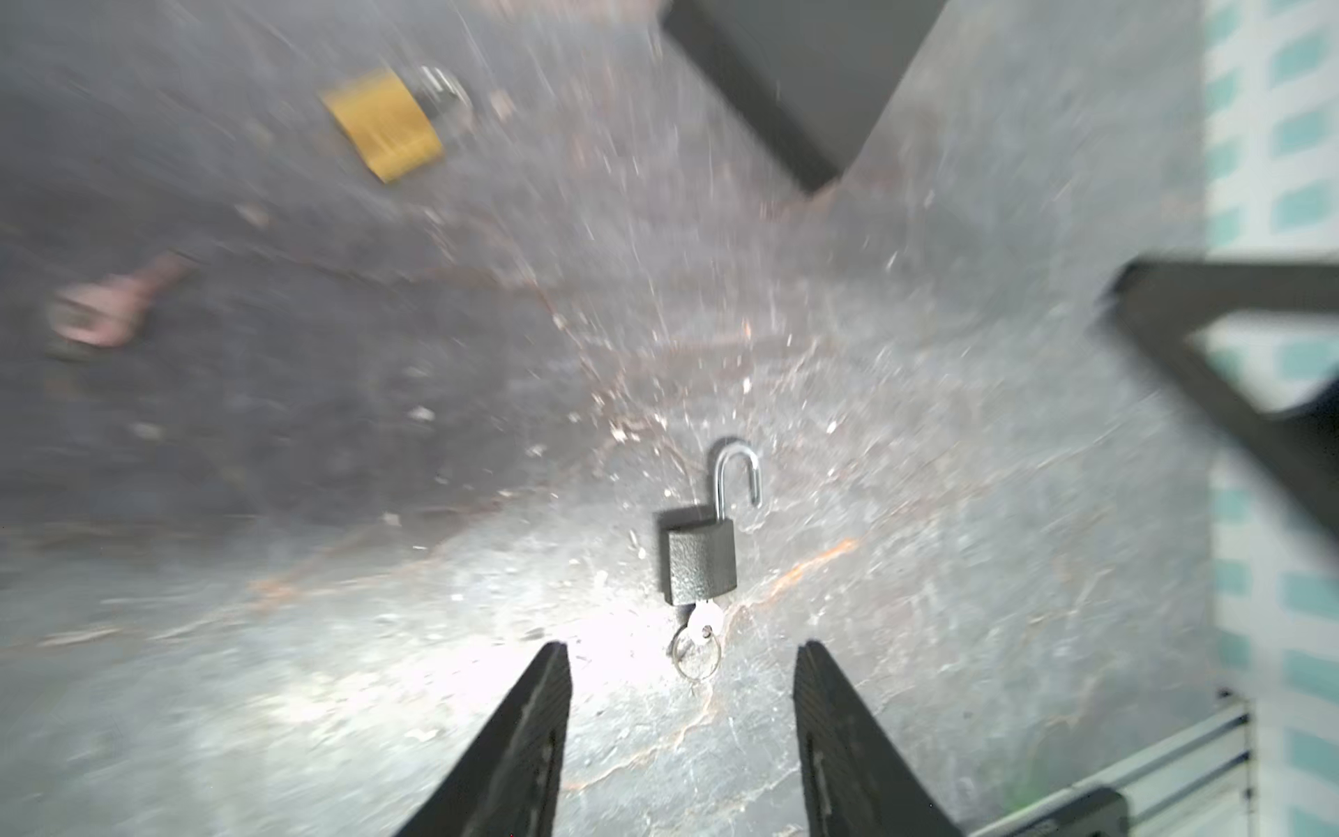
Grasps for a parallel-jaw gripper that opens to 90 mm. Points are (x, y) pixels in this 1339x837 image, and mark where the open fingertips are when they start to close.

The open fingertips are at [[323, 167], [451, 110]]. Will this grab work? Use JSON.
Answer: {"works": true}

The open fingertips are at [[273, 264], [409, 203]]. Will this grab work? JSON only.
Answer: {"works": false, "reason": "slips"}

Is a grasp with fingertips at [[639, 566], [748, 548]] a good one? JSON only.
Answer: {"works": true}

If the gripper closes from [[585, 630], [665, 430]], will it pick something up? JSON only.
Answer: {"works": false, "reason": "misses"}

